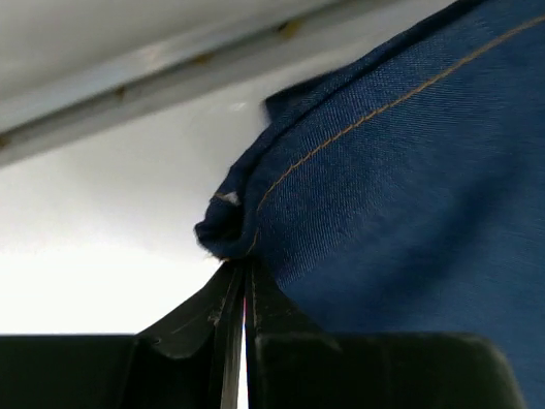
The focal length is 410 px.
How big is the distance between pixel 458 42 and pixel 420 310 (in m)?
0.102

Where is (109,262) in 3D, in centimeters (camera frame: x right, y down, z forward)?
(-7.9, 2.8, 19.2)

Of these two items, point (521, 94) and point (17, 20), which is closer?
point (521, 94)

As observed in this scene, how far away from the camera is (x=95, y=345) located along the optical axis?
0.107 feet

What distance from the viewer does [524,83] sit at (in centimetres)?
14.5

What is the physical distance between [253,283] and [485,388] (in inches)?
3.27

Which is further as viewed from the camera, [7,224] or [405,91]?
[7,224]

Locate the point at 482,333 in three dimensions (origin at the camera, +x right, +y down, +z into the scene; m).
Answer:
(0.090, 0.055, 0.172)

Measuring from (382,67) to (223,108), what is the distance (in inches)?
2.45

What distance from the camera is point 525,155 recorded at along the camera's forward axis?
15.2 cm

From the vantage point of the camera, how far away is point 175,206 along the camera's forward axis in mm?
179

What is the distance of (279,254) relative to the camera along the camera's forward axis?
146mm

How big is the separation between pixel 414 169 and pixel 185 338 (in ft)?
0.360

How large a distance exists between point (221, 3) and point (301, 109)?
72 millimetres

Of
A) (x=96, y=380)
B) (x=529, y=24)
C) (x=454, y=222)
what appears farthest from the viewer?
(x=454, y=222)

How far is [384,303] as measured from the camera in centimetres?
16.6

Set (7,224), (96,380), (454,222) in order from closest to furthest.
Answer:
(96,380), (454,222), (7,224)

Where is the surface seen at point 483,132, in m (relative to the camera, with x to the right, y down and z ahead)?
(0.077, -0.026, 0.150)

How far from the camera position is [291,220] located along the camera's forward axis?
0.473 feet

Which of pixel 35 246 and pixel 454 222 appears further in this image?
pixel 35 246

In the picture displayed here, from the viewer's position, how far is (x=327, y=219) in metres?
0.147

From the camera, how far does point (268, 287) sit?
10.7cm

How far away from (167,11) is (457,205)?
0.145m
